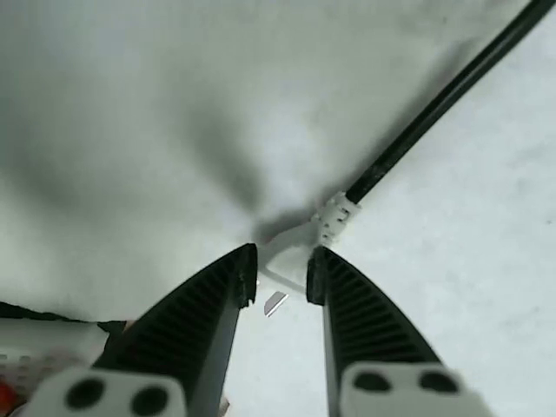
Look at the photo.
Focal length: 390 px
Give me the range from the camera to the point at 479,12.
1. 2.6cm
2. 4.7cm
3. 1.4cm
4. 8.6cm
4
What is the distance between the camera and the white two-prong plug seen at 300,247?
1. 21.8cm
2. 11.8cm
2
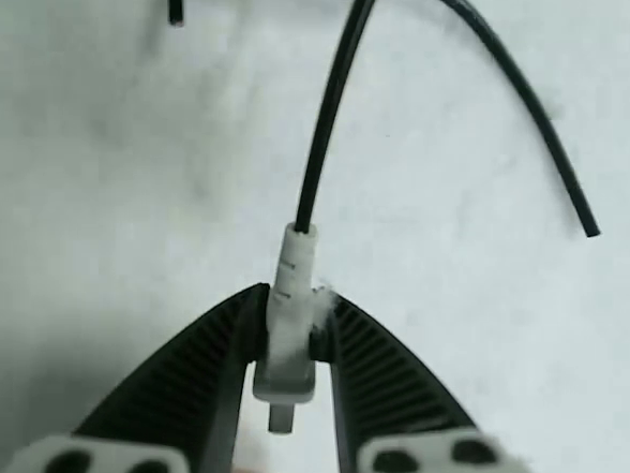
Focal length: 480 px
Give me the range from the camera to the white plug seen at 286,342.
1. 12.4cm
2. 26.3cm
1
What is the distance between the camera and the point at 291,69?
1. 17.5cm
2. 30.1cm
1
